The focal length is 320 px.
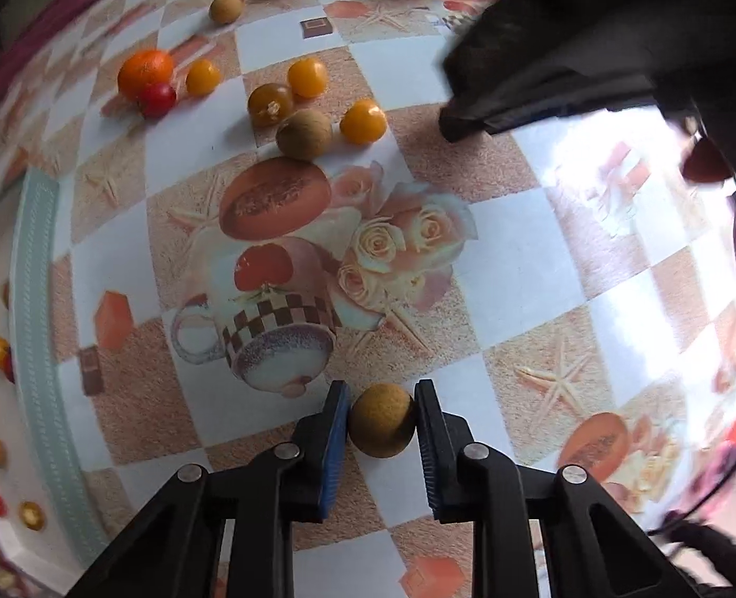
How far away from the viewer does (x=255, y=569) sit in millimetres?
39

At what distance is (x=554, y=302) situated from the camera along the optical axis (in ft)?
0.45

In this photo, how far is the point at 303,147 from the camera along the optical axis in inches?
5.22

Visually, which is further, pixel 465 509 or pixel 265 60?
pixel 265 60

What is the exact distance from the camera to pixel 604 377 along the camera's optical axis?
133 mm

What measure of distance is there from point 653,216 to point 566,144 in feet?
0.27

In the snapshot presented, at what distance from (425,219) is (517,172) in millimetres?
60

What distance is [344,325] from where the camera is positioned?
0.13m

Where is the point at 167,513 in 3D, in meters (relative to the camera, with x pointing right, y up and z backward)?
(-0.046, -0.047, -0.050)

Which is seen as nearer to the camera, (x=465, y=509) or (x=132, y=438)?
(x=465, y=509)

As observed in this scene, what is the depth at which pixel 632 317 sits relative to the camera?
0.14 meters

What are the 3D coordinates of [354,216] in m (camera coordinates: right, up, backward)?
(-0.006, 0.036, -0.140)

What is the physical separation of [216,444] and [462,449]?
0.11m

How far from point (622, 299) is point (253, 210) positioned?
0.652ft

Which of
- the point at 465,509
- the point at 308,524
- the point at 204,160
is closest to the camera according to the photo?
the point at 465,509

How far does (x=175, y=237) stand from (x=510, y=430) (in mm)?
183

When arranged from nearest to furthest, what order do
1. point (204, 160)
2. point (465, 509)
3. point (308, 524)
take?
point (465, 509) < point (308, 524) < point (204, 160)

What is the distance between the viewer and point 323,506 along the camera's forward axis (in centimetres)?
6.4

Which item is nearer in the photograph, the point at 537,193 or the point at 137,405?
the point at 137,405

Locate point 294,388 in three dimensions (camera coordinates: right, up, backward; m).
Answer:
(-0.031, -0.037, -0.129)

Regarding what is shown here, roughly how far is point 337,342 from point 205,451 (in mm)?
82

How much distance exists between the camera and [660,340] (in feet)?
0.45

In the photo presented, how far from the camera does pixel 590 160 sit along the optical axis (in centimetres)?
15.1
